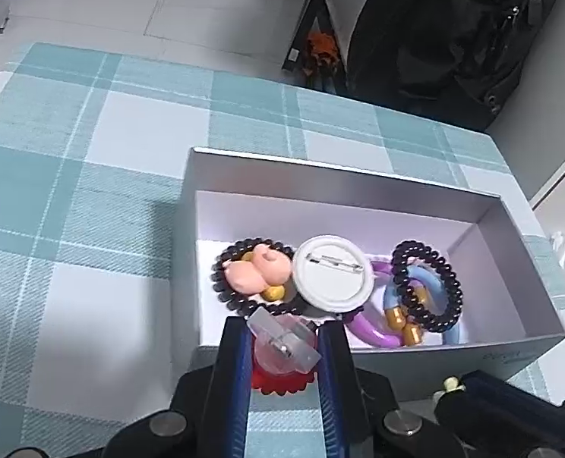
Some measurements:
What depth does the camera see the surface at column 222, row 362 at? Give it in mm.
98 millimeters
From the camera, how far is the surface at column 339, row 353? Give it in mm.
102 millimeters
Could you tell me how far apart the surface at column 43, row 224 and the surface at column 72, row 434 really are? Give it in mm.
109 millimeters
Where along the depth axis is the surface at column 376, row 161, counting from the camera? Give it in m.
0.347 meters
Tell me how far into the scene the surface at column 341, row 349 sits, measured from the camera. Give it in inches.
4.1 inches
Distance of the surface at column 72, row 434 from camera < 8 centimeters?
no
